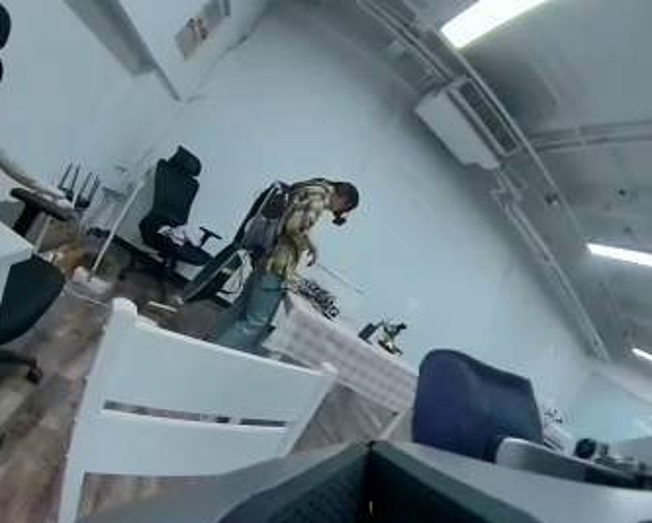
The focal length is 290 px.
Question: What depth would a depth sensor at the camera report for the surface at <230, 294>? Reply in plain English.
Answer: The surface at <230, 294> has a depth from the camera of 2.72 meters.

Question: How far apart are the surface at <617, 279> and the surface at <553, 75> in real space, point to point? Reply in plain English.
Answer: Taking depth into account, the surface at <617, 279> and the surface at <553, 75> are 3.66 meters apart.

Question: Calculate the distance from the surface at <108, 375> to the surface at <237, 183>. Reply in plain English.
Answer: The vector from the surface at <108, 375> to the surface at <237, 183> has a length of 2.61 meters.

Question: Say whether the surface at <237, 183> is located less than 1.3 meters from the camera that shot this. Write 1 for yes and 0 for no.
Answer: 0

